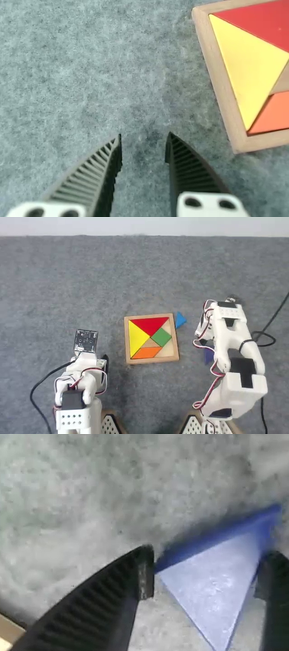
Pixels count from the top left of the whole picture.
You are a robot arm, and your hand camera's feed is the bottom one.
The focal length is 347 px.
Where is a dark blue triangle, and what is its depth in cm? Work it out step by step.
Position in the image: (219, 581)
Opposite edges: (166, 547), (252, 582)
Span in pixels = √((252 − 166)² + (582 − 547)²) = 93 px
Real span ≈ 3.1 cm
Depth = focal length × real span ÷ span in pixels = 347 × 3.1 ÷ 93 = 11.6 cm
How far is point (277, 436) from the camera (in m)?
0.100
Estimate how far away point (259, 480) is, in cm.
10.7
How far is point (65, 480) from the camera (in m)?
0.110
